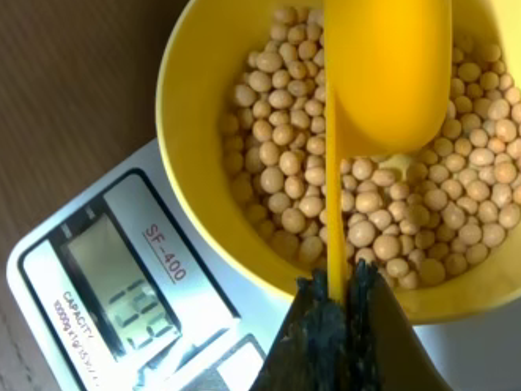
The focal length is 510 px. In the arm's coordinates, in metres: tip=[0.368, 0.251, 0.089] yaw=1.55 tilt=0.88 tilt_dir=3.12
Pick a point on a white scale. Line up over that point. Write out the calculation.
White scale: pixel (153, 325)
Where the gripper would land: (328, 355)
Offset right in the image ~ -0.057 m
Offset up in the image ~ 0.008 m
Image right, in the arm's axes = (cos(yaw), sin(yaw)) = (cos(1.55), sin(1.55)) = (0.021, 1.000)
Image up, in the arm's axes = (-sin(yaw), cos(yaw)) = (-1.000, 0.021)
Move = offset right * image right + offset up * image up = -0.057 * (0.021, 1.000) + 0.008 * (-1.000, 0.021) = (-0.009, -0.057) m
Target = tip + move = (0.368, 0.251) + (-0.009, -0.057) = (0.359, 0.194) m
Length of the move = sqrt((-0.009)**2 + (-0.057)**2) = 0.058 m
Lined up already (within 0.02 m)? 0.058 >= 0.02, so no
